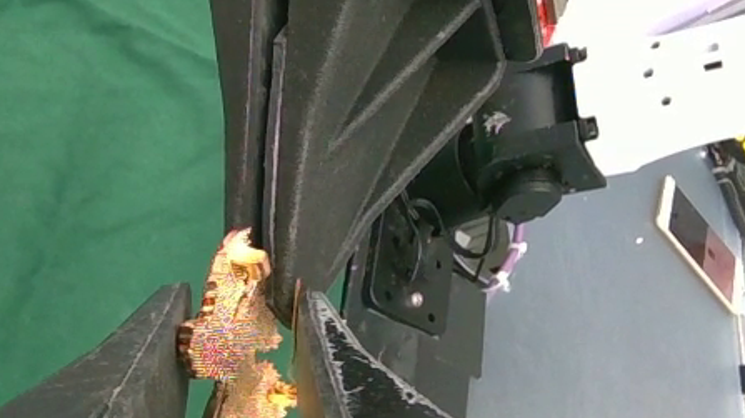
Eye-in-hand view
Along the viewing direction, how far away is the brooch at (232, 347)? approximately 134 mm
